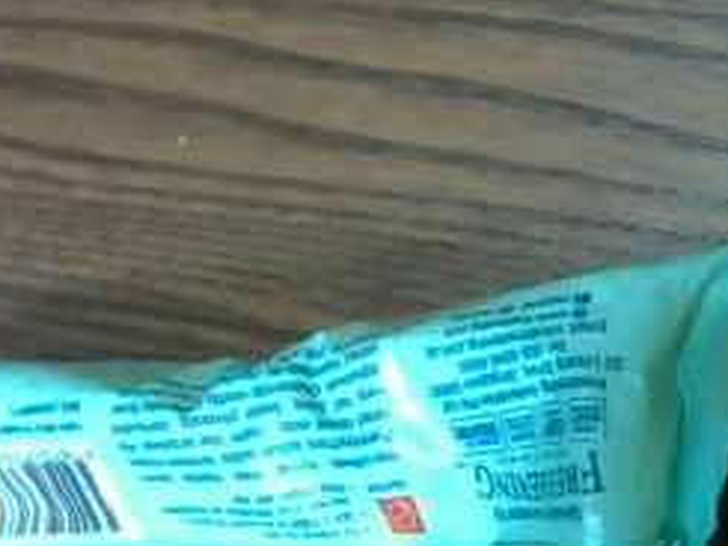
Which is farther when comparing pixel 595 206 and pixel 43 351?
pixel 43 351

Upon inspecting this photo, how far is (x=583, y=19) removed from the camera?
124 millimetres

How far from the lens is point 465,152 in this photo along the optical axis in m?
0.131

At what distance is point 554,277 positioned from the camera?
4.92 inches

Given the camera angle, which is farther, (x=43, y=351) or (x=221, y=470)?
(x=43, y=351)

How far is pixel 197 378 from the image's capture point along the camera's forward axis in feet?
0.430

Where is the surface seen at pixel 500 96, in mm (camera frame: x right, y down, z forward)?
(18, -23, 129)

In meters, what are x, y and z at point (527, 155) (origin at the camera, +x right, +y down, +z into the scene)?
(0.022, -0.015, 0.127)

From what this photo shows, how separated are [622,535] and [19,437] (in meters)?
0.086

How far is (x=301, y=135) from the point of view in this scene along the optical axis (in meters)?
0.144

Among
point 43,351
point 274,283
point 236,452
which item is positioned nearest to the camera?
point 236,452

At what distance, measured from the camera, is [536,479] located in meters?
0.098

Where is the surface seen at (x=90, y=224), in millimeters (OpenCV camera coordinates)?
(-41, -7, 162)

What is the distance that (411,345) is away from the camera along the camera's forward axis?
10.8 centimetres

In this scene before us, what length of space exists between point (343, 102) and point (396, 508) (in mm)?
59

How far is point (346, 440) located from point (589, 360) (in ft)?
0.103

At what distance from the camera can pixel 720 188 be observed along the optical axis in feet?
0.376

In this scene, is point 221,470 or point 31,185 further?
point 31,185

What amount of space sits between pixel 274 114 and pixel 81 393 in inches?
1.84

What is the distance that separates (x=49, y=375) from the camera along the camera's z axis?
0.454 ft

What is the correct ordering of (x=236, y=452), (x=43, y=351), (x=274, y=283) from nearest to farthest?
(x=236, y=452)
(x=274, y=283)
(x=43, y=351)
